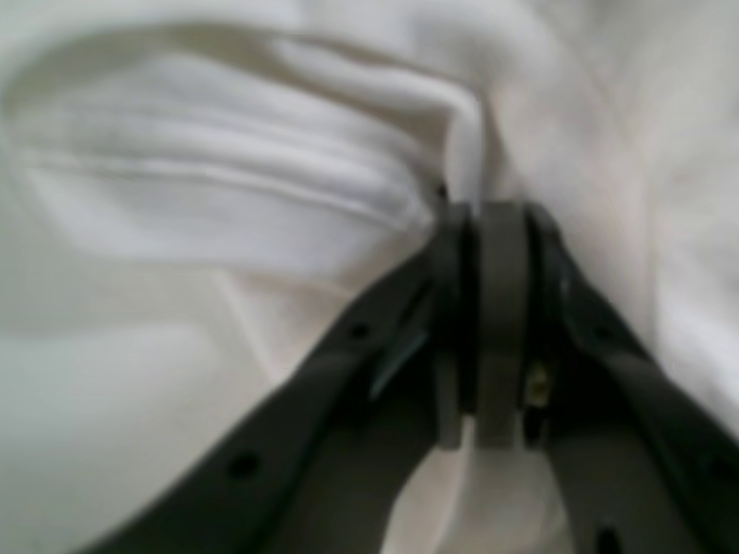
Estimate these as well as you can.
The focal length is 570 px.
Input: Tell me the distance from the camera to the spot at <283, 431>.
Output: I'd estimate 0.070 m.
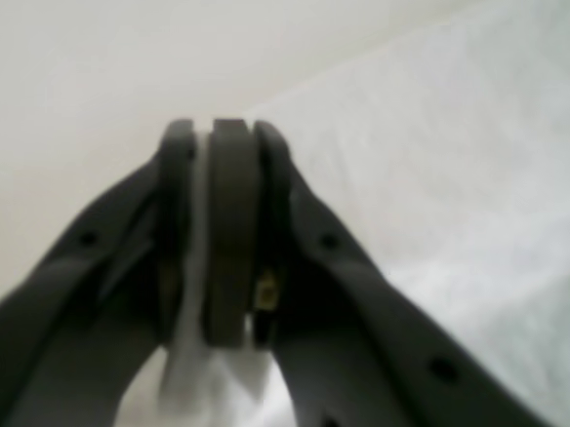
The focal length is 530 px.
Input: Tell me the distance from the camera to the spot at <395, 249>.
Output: I'd estimate 0.178 m.
